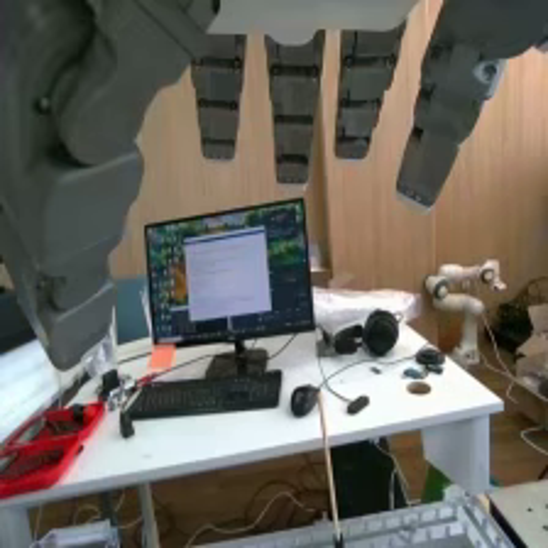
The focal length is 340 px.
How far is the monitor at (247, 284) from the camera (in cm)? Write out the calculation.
Actual size ≈ 53.3 cm
Opposite edges: (149, 292), (310, 280)
Size in pixels = √((310 - 149)² + (292 - 280)²) = 161 px
Depth = focal length × actual size / size in pixels = 340 × 53.3 / 161 = 112.6 cm
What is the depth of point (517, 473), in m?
1.683
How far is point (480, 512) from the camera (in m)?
0.440
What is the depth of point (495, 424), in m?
2.016
